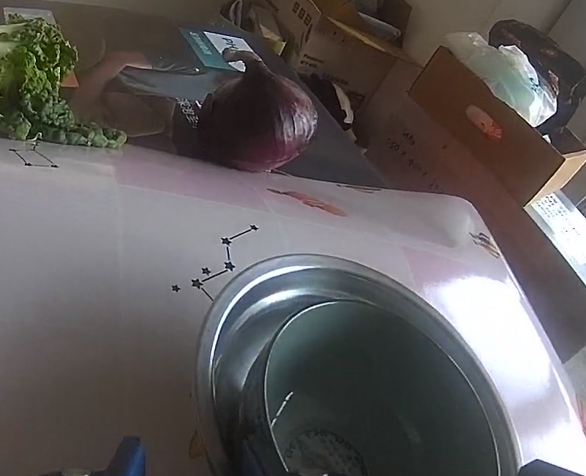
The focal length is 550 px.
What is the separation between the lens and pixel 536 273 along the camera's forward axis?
0.871 metres

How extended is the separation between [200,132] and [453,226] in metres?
0.237

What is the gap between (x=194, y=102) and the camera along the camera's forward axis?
51.0 cm

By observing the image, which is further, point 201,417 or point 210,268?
point 210,268

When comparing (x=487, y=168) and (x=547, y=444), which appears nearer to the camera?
(x=547, y=444)

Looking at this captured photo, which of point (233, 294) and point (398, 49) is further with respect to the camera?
point (398, 49)

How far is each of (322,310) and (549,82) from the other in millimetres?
900

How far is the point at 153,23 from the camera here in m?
0.624

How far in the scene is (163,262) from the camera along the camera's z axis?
26.6 cm

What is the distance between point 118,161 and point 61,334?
15.7cm

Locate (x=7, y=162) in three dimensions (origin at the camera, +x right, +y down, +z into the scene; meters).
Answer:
(-0.152, -0.046, 0.268)

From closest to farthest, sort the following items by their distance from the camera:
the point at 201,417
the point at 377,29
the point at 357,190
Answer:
1. the point at 201,417
2. the point at 357,190
3. the point at 377,29

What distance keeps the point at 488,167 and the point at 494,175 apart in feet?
0.062

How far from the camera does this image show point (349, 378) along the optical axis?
8.72 inches

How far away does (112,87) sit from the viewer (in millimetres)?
470

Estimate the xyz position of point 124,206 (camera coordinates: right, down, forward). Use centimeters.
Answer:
(-8.8, -1.8, 28.1)

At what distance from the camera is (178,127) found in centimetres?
46.4

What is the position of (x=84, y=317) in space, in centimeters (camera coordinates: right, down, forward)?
(-8.9, 3.3, 22.1)

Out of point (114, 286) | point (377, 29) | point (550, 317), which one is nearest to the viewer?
point (114, 286)

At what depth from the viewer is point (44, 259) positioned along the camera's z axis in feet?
0.764

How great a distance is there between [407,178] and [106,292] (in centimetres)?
87.7

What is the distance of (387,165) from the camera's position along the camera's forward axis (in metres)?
1.076

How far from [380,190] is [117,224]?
30.5 centimetres
